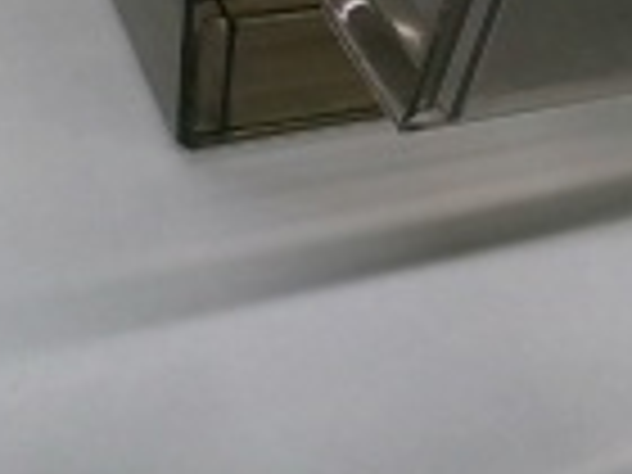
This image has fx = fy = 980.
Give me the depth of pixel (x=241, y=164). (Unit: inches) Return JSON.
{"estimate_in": 8.3}
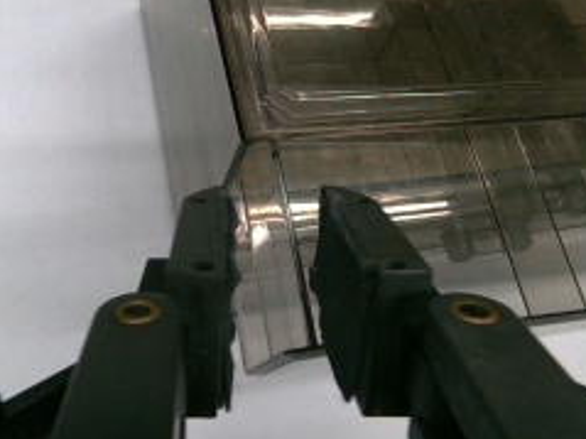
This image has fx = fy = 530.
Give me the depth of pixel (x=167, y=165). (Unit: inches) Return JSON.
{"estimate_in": 8.1}
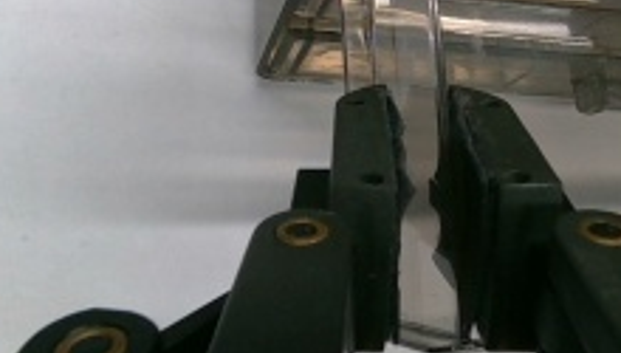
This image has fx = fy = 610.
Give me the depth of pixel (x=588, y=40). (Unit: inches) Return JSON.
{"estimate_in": 6.3}
